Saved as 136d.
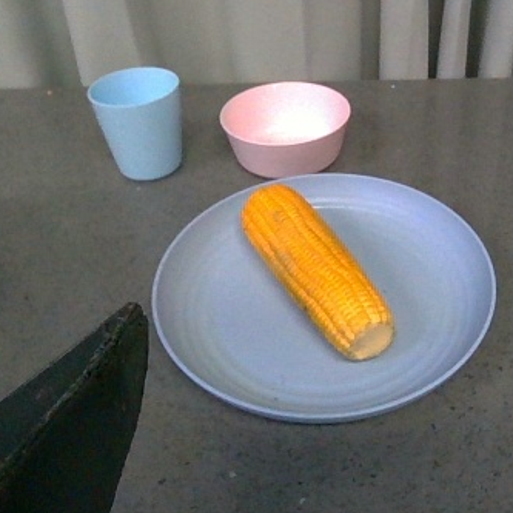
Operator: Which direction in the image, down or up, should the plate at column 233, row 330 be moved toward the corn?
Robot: up
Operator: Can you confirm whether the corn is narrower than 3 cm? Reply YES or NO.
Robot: NO
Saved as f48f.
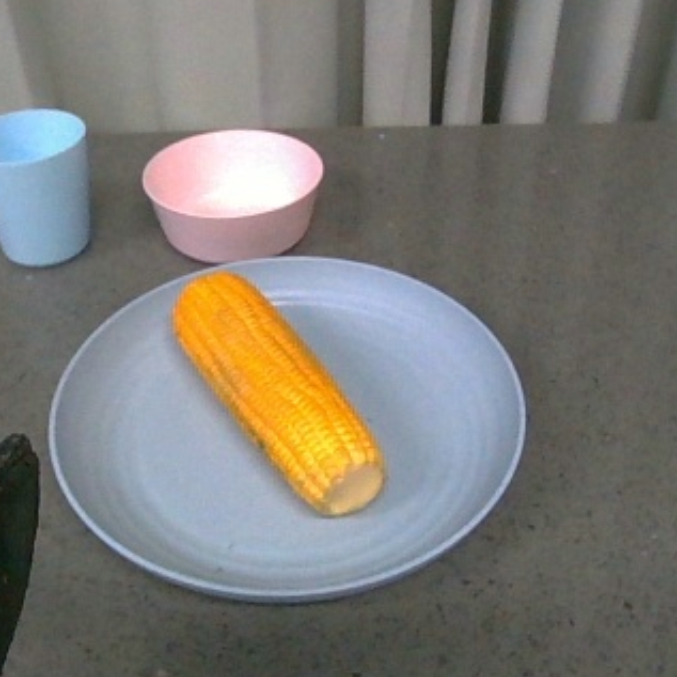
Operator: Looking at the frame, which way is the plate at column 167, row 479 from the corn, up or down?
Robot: down
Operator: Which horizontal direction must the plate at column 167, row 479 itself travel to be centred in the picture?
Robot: right
